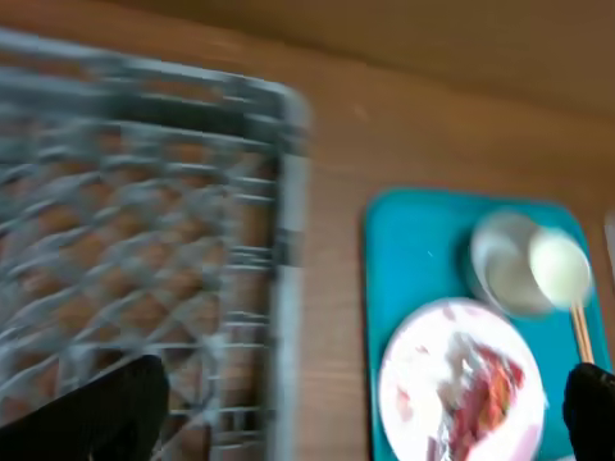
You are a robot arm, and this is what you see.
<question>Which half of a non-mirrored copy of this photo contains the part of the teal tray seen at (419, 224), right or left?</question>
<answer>right</answer>
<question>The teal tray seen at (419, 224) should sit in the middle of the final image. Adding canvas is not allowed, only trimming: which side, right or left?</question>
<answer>left</answer>
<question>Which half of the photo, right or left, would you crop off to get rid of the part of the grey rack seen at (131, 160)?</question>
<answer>left</answer>
